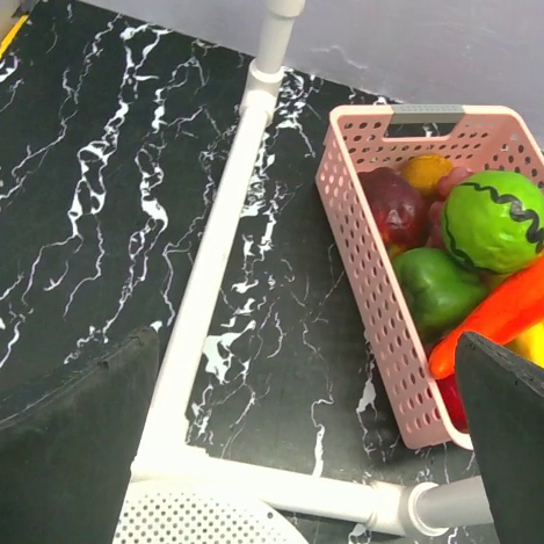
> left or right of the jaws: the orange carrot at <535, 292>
Right
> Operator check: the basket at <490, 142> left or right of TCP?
Right
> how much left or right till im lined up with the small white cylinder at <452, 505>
Right by 8.5 centimetres
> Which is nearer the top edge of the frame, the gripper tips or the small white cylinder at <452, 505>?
The gripper tips
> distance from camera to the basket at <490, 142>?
51.7 centimetres
